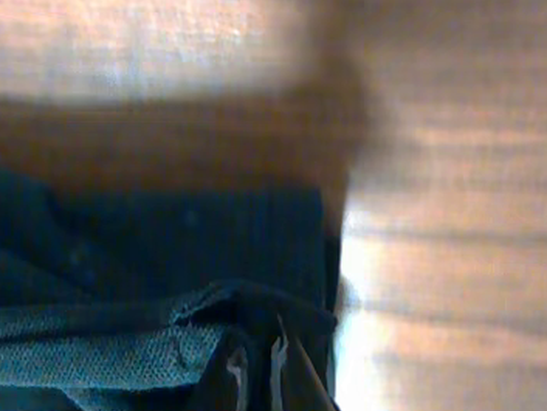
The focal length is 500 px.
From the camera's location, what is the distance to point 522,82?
0.443 feet

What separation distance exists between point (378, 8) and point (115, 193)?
0.306 feet

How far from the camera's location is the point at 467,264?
0.16 m

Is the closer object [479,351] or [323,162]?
[323,162]

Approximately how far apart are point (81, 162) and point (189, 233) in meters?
0.04

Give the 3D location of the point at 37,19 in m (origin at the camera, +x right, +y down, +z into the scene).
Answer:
(-0.066, -0.052, 0.136)

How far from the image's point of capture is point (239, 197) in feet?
0.50

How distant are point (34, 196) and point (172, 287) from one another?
52 millimetres

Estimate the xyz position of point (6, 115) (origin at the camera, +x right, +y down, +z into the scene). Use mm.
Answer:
(-80, -27, 148)

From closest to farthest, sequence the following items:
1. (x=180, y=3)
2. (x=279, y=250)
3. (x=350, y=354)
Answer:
(x=180, y=3)
(x=279, y=250)
(x=350, y=354)

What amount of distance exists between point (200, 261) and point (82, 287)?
39mm

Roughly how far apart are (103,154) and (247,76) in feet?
0.16

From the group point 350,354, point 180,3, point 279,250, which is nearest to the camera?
point 180,3

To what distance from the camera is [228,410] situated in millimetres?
67

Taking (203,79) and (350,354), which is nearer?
(203,79)

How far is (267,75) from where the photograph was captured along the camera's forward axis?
0.455 ft

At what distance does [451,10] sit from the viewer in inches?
5.08

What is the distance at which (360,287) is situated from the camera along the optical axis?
6.42 inches

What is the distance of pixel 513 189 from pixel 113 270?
12.4 centimetres

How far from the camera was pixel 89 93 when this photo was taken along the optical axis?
0.471ft

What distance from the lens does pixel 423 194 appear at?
5.88 inches

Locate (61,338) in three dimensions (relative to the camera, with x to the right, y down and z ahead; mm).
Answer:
(-60, 38, 141)

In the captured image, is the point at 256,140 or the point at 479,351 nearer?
the point at 256,140
